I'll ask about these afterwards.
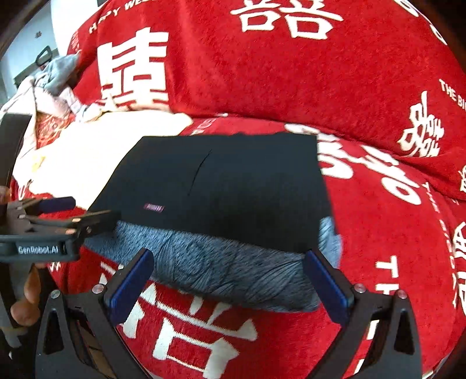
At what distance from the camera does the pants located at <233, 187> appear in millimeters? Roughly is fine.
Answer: 171 mm
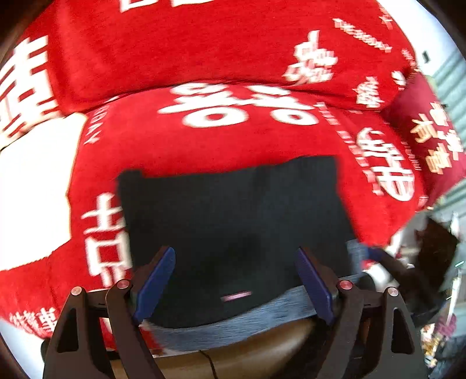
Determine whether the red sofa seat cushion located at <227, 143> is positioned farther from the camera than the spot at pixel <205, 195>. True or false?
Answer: True
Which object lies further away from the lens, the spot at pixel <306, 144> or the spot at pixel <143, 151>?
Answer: The spot at pixel <306, 144>
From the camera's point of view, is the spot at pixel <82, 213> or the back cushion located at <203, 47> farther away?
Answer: The back cushion located at <203, 47>
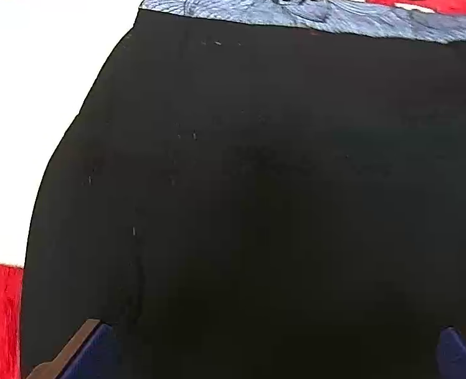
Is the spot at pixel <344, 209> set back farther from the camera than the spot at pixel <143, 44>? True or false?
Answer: False
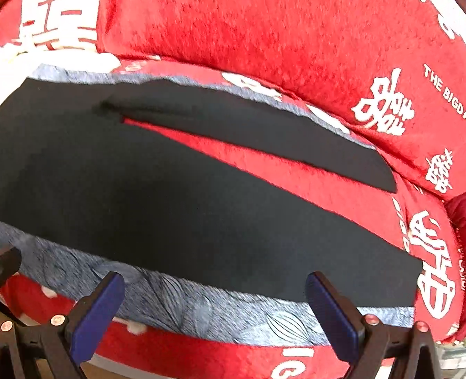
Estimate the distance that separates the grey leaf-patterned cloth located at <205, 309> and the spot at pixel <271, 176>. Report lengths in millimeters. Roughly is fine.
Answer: 181 mm
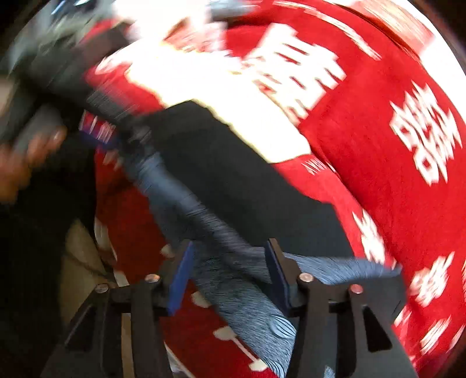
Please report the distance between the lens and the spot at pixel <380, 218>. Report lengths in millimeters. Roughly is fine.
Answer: 358 mm
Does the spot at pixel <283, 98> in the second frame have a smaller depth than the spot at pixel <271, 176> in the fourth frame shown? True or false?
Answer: False
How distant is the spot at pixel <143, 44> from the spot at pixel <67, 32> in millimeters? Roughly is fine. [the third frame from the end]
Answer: 116 mm
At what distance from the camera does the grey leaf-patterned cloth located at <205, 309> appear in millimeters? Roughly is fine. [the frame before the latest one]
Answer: 172 mm
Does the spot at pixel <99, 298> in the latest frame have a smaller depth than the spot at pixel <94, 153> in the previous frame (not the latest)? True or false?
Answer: True
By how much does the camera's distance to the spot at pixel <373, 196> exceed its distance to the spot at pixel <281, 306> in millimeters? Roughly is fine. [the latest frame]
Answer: 294 mm
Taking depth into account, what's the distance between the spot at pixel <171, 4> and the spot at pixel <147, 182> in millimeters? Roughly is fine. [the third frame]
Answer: 162 mm
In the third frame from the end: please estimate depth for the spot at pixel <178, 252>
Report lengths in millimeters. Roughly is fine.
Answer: 182 mm
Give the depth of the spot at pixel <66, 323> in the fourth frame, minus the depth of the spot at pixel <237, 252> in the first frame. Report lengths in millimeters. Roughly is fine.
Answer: -82 mm
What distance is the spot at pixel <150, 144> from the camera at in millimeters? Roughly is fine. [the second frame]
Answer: 282 mm
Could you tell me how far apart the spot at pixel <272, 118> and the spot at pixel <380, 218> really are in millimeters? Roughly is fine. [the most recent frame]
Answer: 410 mm
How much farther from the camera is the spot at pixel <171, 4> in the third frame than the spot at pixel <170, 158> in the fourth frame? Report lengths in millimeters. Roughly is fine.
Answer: 49 mm
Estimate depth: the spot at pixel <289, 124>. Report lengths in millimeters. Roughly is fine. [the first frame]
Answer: 397 mm
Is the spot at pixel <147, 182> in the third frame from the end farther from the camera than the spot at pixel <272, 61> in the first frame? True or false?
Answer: False
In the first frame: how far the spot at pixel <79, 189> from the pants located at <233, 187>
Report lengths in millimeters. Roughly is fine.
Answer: 349 mm
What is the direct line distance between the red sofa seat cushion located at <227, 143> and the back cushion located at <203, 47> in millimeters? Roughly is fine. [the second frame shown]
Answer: 243 mm
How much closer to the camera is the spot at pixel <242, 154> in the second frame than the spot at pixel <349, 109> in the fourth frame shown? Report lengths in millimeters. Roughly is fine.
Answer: 133 mm
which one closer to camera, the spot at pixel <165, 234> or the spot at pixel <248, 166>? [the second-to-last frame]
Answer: The spot at pixel <165, 234>
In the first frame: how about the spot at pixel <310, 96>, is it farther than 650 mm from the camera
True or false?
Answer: False
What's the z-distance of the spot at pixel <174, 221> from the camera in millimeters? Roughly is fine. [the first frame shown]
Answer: 153 mm
